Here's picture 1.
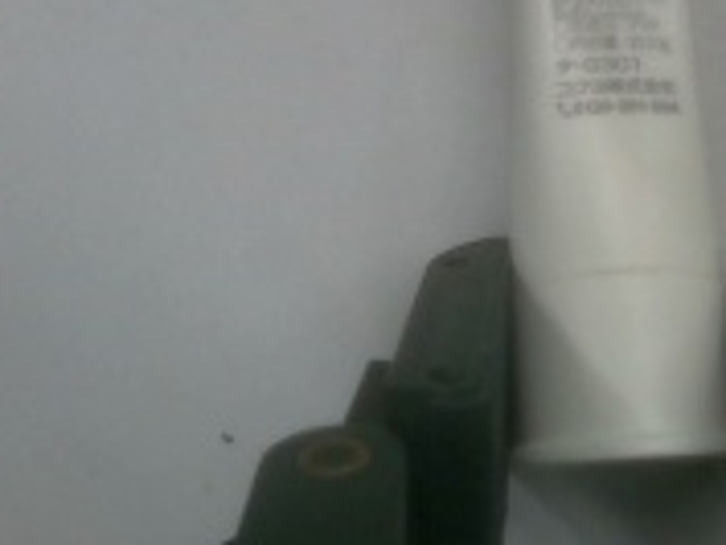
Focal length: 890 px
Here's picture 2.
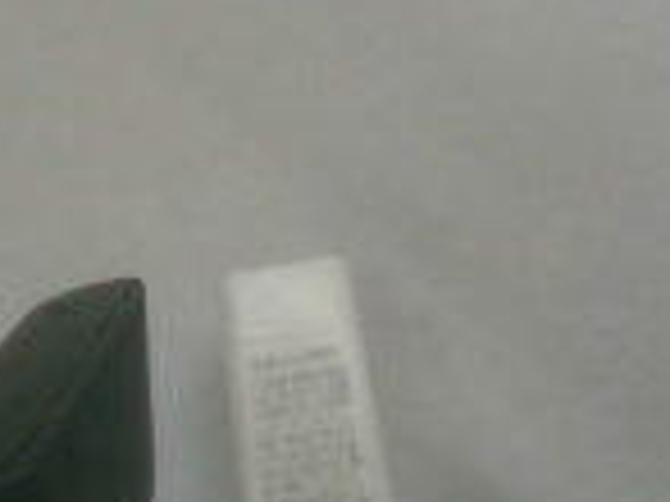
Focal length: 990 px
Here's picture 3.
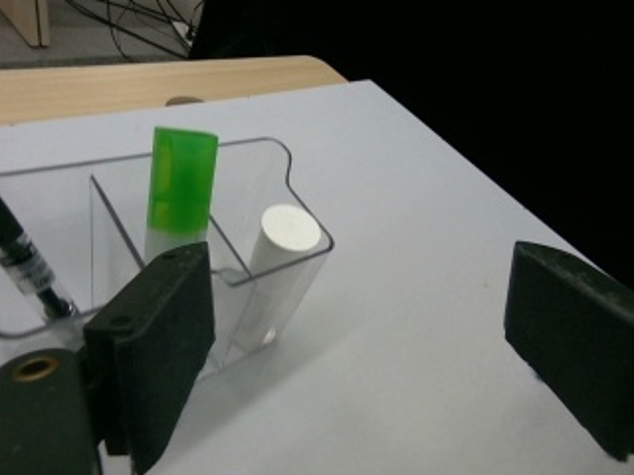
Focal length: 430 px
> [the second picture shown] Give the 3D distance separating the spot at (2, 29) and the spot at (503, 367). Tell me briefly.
They're about 11.9 cm apart.
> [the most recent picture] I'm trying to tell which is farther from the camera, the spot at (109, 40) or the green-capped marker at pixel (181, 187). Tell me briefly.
The spot at (109, 40) is the more distant one.
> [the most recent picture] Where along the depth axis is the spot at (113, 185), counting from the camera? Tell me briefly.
Roughly 16.6 cm from the viewpoint.
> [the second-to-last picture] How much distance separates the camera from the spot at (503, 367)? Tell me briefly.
It's roughly 15.4 cm from the lens.
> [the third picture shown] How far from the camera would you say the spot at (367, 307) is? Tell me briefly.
Somewhere near 29.4 cm.
